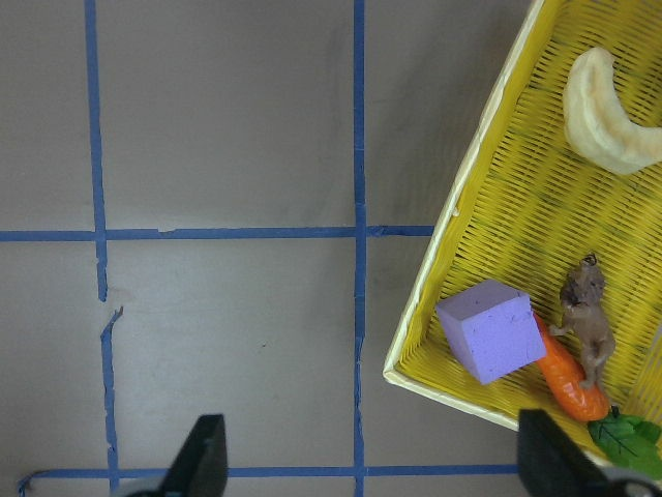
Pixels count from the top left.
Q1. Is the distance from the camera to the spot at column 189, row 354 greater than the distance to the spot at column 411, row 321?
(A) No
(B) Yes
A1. (B)

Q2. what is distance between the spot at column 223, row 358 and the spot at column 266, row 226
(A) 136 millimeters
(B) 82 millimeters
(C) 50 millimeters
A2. (A)

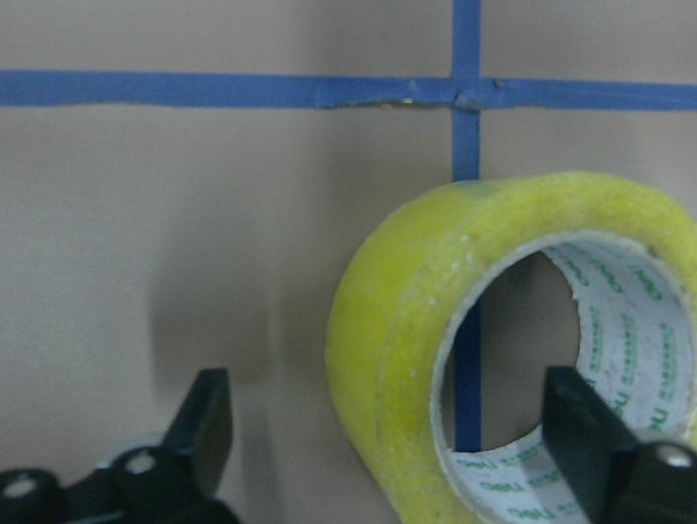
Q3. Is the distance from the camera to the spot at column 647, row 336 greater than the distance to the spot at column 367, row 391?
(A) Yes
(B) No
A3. (A)

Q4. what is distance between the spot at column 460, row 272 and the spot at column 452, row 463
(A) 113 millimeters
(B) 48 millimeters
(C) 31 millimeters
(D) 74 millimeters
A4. (B)

